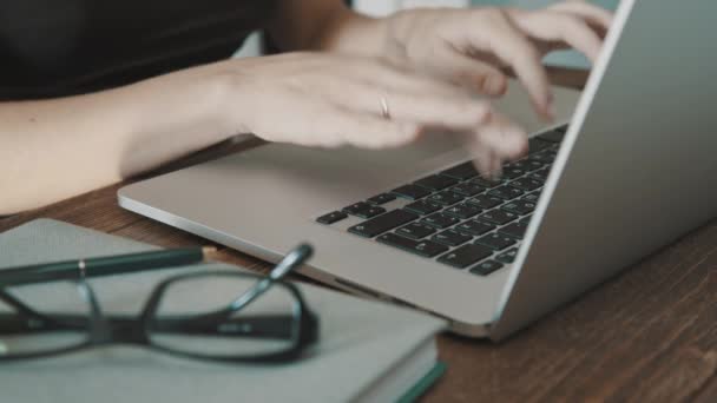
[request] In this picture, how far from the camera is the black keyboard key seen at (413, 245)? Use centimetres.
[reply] Approximately 55.0 cm
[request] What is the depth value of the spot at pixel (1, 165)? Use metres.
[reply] Approximately 0.712 m
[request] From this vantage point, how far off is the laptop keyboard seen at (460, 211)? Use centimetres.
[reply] Approximately 59.1 cm
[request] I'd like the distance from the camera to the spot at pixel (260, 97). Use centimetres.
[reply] Approximately 67.0 cm
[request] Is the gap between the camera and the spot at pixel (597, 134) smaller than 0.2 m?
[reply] No
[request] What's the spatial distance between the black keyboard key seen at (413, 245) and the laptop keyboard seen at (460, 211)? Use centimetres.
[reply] Approximately 5.1 cm
